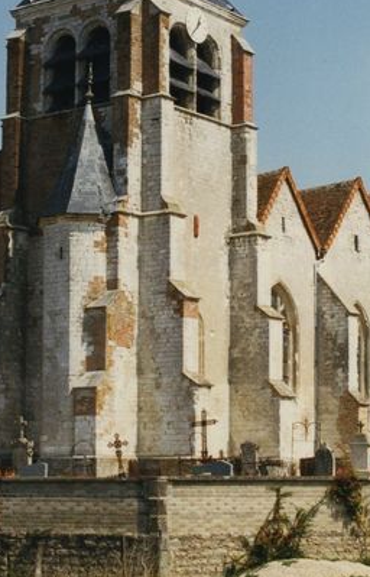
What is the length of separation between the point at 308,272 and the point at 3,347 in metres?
10.7

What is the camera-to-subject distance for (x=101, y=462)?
37.1 meters

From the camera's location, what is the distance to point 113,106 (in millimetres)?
39734

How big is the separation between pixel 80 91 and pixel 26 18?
11.5 ft

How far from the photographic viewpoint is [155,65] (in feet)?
130

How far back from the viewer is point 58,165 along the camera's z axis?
41.2 meters

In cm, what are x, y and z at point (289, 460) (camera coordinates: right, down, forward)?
(294, 483, 4029)

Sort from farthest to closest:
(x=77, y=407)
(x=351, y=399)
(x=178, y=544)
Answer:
(x=351, y=399), (x=77, y=407), (x=178, y=544)

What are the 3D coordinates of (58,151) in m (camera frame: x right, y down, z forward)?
(-3.68, -4.00, 41.27)

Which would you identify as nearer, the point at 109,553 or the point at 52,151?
the point at 109,553

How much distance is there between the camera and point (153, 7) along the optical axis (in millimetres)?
39992

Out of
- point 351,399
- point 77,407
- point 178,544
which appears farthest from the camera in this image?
point 351,399

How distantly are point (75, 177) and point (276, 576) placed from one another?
15.8 m

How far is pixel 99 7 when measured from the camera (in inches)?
1634

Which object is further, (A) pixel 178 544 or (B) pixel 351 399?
(B) pixel 351 399

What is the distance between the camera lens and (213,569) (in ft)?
93.8

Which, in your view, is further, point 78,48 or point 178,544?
point 78,48

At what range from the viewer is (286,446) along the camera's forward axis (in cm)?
4021

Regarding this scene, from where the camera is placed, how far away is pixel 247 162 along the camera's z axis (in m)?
42.0

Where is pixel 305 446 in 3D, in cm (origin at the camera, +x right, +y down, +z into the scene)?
(366, 477, 4347)

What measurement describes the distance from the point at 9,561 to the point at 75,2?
61.9 ft

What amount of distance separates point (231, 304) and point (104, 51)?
8260 millimetres

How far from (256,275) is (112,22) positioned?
333 inches
